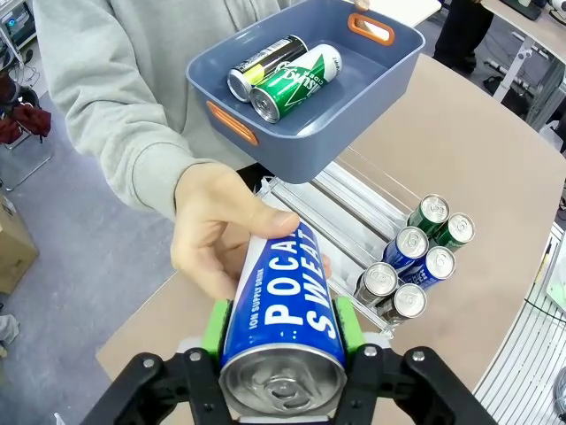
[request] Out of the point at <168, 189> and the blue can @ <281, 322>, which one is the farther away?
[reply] the point at <168, 189>
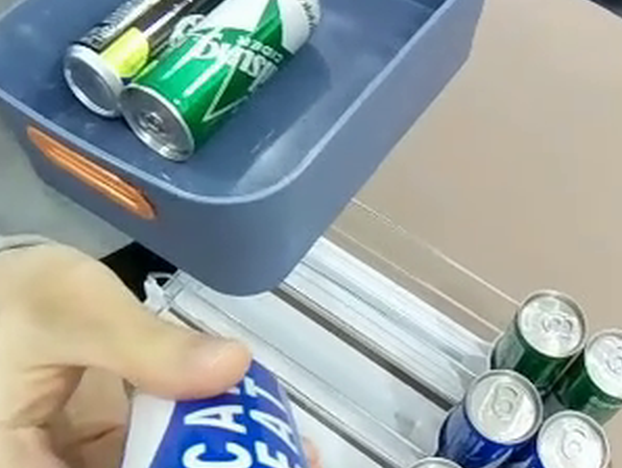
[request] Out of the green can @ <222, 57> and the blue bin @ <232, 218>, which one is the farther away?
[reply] the green can
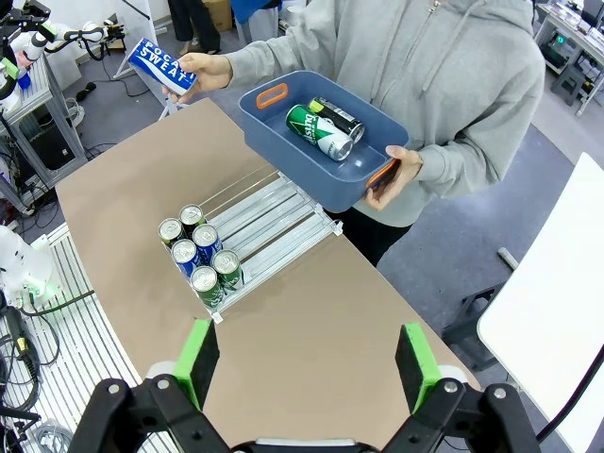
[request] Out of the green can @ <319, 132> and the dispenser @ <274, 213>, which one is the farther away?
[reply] the dispenser
